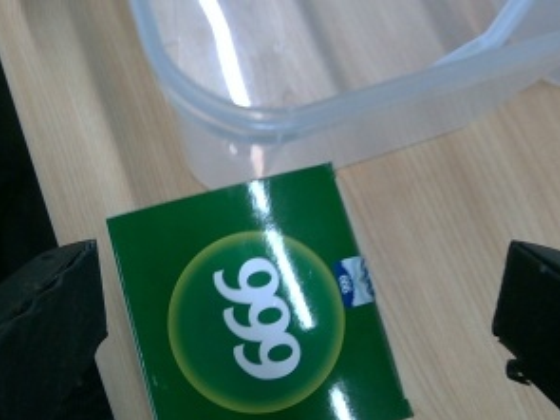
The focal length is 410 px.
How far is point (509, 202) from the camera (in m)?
0.228
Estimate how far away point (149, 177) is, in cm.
20.6
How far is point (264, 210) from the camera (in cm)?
13.2
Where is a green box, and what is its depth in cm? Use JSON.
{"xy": [272, 377], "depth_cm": 12.2}
